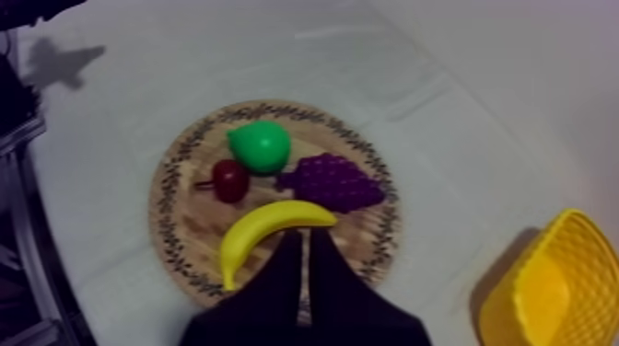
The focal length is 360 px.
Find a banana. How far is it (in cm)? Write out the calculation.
Position in the image: (267, 225)
Edges: (220, 266), (313, 203)
Size in pixels = sqrt((313 - 220)**2 + (266 - 203)**2) = 112 px
Physical size ~ 12.3 cm
Depth = focal length * physical size / size in pixels = 360 * 12.3 / 112 = 39.5 cm
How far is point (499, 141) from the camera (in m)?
0.557
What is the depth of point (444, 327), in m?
0.386
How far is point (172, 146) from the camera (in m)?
0.429
